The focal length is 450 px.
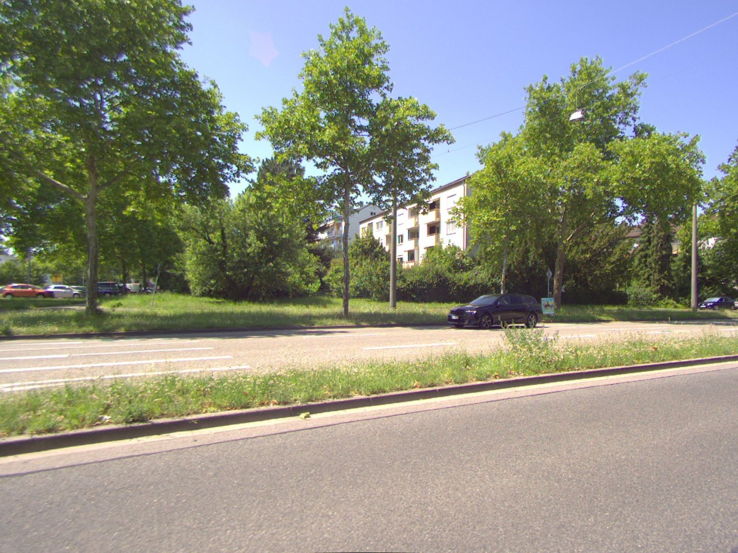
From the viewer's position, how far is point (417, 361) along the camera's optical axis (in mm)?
7036

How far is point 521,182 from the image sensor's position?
24.9 meters

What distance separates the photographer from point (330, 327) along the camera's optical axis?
16.0 m

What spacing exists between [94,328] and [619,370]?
14376 millimetres

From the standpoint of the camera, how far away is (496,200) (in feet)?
85.8

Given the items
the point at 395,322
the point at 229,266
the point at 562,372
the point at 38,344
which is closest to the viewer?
the point at 562,372

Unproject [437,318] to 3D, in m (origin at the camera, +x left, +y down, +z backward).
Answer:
(-3.19, 1.89, -21.38)

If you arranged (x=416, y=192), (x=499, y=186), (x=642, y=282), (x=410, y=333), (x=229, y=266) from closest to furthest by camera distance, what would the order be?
(x=410, y=333) < (x=416, y=192) < (x=499, y=186) < (x=229, y=266) < (x=642, y=282)

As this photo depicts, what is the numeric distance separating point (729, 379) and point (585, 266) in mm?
40488

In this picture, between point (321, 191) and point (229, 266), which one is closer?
point (321, 191)

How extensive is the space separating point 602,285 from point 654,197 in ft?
65.0

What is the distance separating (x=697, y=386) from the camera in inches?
269

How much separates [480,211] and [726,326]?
18427mm

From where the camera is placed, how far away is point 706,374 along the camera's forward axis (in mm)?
7814

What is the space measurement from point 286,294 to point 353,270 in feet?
37.3

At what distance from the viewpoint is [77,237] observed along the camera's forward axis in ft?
139

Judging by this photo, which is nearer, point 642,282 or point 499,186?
point 499,186

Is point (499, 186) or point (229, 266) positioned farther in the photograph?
point (229, 266)

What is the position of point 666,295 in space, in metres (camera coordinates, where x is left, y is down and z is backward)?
(-35.02, 2.10, -53.50)

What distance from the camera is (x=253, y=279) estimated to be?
37.8 meters

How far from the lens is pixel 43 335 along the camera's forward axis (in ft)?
40.1

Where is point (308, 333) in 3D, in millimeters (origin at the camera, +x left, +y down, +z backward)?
(1832, 1650, -13673)

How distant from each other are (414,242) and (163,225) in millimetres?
31101
